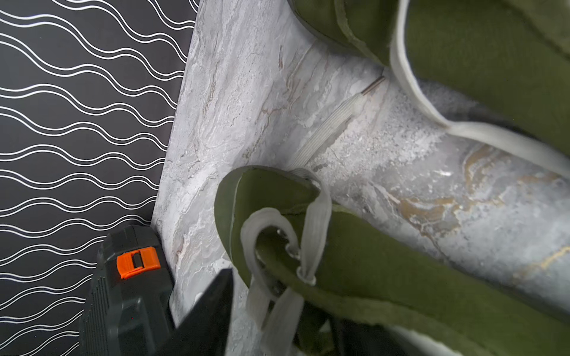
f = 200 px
Which is further into the scene, the spot at [460, 140] or the spot at [190, 262]? Answer in a sentence.

From the camera's viewpoint, the farther of the spot at [460, 140] and the spot at [190, 262] is the spot at [190, 262].

Now determine: the spot at [96, 45] or the spot at [344, 28], which is farther from the camera? Answer in a sentence.

Between the spot at [96, 45] and the spot at [344, 28], the one lying at greater depth is the spot at [96, 45].

How far away from the viewer does the spot at [69, 43] sit? (in m) Answer in a sentence.

From the lens, the spot at [69, 43] is about 0.264 m away.

